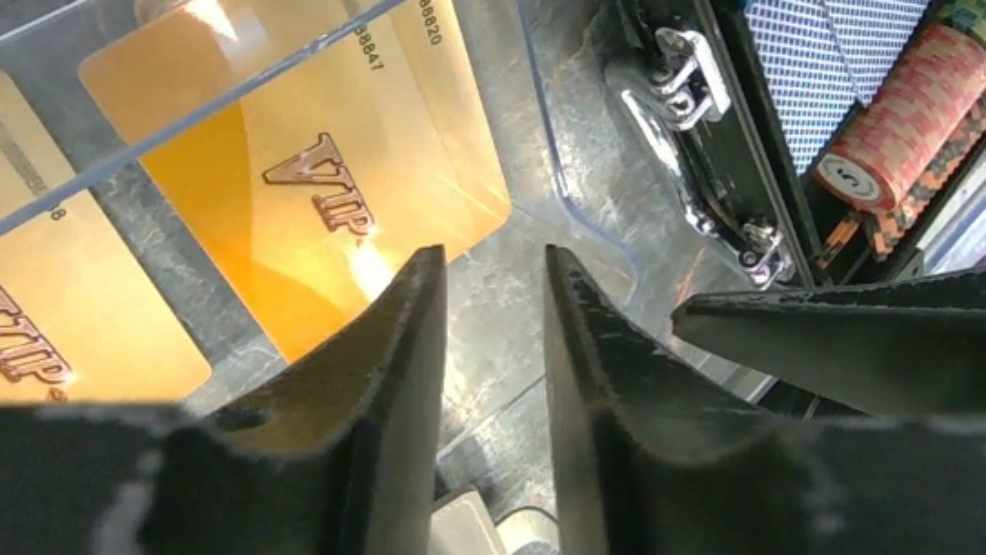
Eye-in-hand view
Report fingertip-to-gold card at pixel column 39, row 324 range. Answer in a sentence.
From the fingertips, the distance to the gold card at pixel column 39, row 324 comes to 9.1cm.
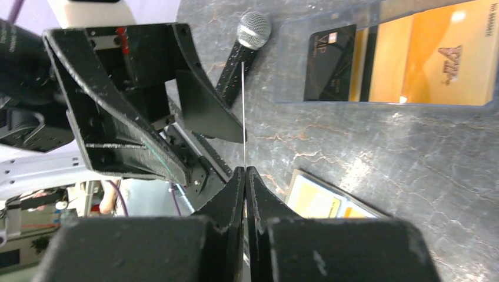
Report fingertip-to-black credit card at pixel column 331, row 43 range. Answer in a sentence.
From the fingertips, the distance to the black credit card at pixel column 331, row 43 comes to 21.2cm.
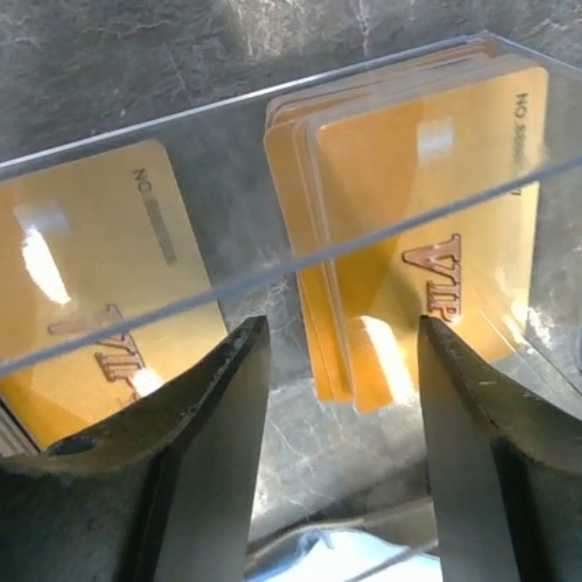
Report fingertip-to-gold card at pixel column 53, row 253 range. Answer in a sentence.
From the fingertips, the distance to the gold card at pixel column 53, row 253 comes to 6.9cm.
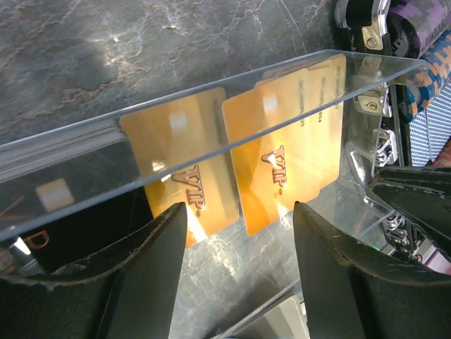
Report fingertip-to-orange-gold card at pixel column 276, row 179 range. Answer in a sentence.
From the fingertips, the distance to the orange-gold card at pixel column 276, row 179 comes to 3.8cm.
